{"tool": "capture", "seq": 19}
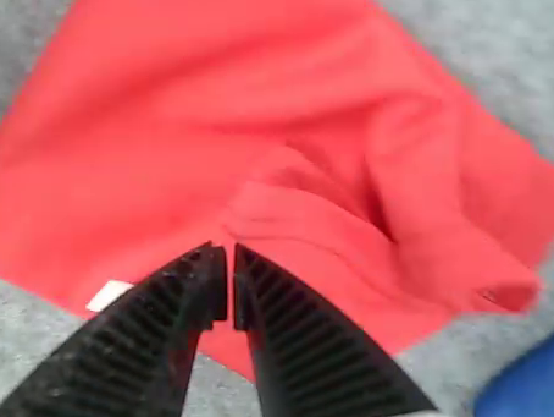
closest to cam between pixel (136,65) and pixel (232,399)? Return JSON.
{"result": "pixel (136,65)"}

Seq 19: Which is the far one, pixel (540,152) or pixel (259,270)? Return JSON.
{"result": "pixel (540,152)"}

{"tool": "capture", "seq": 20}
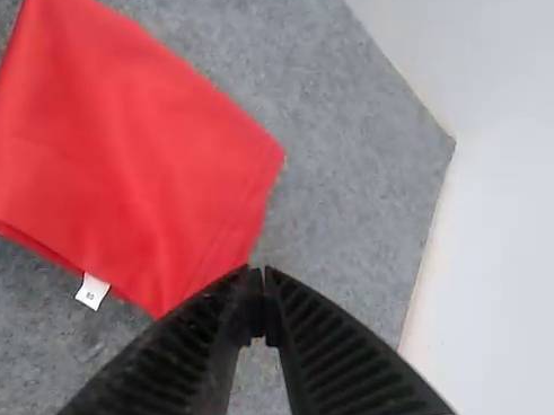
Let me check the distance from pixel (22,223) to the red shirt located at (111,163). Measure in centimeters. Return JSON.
{"result_cm": 6}

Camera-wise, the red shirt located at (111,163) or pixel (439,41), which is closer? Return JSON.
{"result": "red shirt located at (111,163)"}

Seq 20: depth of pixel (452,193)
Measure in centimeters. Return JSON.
{"result_cm": 58}

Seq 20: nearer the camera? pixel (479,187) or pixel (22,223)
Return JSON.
{"result": "pixel (22,223)"}

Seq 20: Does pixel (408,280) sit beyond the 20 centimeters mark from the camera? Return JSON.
{"result": true}

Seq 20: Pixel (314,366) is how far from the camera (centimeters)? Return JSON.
{"result_cm": 10}

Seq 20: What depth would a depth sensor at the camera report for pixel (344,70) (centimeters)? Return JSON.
{"result_cm": 48}

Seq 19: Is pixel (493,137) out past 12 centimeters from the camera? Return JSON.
{"result": true}

